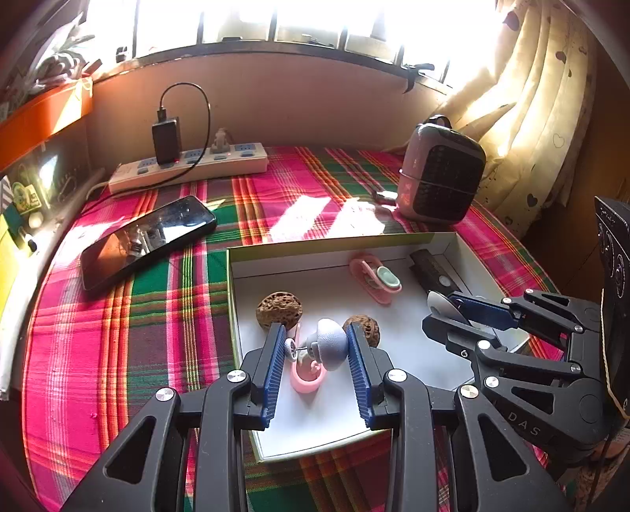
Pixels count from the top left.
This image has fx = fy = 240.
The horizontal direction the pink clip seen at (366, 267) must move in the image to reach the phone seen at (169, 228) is left.
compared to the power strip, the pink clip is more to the right in this shot.
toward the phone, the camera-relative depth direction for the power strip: closer
